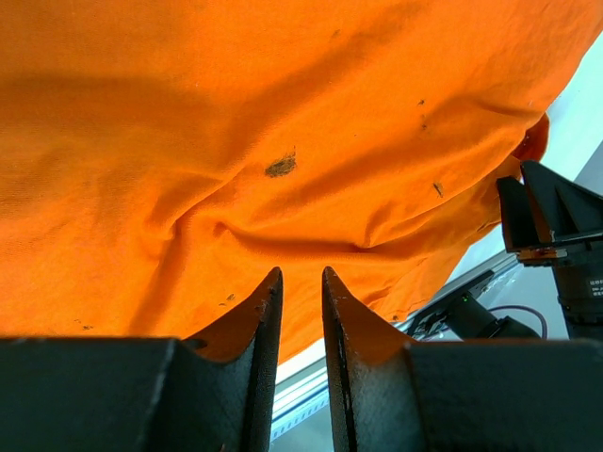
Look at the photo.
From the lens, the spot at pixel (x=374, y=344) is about 7.3 cm away.
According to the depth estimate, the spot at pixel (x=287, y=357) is 35.4 cm from the camera.
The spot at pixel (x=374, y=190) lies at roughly 26.2 cm from the camera.
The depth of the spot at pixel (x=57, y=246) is 15.1 cm.
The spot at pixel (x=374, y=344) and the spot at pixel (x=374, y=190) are 19.9 cm apart.
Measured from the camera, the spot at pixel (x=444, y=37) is 20.7 cm away.
